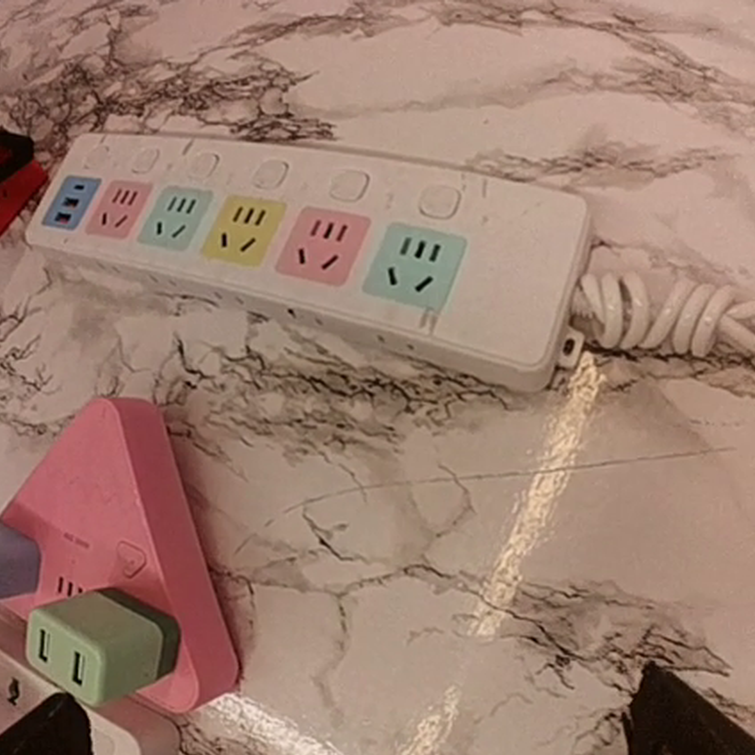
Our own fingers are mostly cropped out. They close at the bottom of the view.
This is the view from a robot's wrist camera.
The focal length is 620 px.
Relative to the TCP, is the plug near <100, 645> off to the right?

no

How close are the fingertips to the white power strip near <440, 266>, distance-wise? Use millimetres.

181 mm

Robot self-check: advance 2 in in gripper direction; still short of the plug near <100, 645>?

yes

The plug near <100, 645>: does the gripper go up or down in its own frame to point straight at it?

down

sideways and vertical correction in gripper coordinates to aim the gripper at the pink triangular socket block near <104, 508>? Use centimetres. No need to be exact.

10 cm left, 5 cm down

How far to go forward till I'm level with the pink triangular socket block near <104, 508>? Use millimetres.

139 mm

